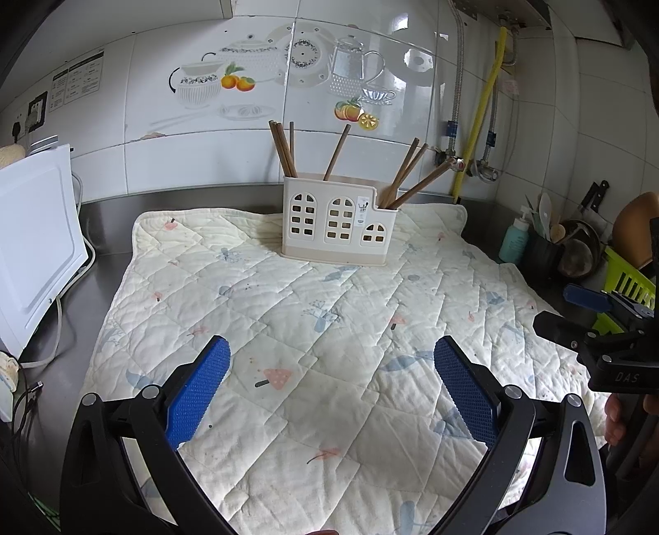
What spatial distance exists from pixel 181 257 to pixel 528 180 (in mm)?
878

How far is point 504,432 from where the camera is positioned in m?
0.05

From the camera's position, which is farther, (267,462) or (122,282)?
(122,282)

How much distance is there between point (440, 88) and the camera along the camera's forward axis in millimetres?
456

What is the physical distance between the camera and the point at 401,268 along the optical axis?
18.10 inches

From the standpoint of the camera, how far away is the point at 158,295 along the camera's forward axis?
0.30 metres

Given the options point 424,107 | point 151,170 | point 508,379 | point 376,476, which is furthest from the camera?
point 424,107

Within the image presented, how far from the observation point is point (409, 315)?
1.115ft

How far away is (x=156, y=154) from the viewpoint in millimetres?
369

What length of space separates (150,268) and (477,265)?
651 millimetres

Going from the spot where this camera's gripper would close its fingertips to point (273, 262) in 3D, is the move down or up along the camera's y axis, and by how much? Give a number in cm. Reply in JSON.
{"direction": "up", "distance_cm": 4.1}

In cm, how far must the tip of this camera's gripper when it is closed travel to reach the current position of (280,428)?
12.5

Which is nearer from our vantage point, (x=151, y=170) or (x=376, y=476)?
(x=376, y=476)

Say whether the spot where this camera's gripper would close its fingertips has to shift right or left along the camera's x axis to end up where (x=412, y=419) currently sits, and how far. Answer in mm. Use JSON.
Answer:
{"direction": "right", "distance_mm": 75}

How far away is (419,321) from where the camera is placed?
12.88 inches

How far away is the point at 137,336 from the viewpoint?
0.23 meters

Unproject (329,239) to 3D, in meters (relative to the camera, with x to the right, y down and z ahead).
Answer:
(-0.004, -0.046, 0.427)

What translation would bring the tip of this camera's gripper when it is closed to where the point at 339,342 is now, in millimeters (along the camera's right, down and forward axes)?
(9, 53, 152)

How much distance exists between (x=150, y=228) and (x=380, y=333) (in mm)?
449

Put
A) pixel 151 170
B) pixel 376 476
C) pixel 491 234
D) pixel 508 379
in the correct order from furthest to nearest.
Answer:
pixel 491 234
pixel 151 170
pixel 508 379
pixel 376 476

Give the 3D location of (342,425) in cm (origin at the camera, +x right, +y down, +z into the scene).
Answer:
(0.9, 14.0, 19.2)

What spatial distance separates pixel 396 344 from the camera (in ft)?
0.94

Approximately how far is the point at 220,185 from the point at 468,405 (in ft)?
1.62

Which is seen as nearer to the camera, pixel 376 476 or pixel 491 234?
pixel 376 476

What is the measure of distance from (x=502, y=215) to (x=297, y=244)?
62.5cm

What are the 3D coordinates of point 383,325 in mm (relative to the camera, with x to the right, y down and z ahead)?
(66, 76, 316)

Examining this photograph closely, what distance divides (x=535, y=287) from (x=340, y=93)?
605 millimetres
